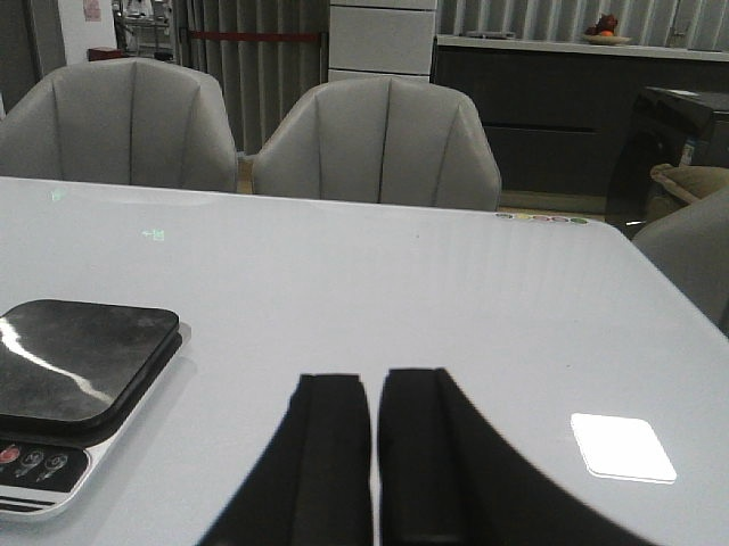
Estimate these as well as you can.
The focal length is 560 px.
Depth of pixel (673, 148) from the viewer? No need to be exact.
About 67 in.
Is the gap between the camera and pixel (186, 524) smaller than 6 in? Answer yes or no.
No.
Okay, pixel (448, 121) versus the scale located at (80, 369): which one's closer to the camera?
The scale located at (80, 369).
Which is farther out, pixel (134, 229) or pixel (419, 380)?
Pixel (134, 229).
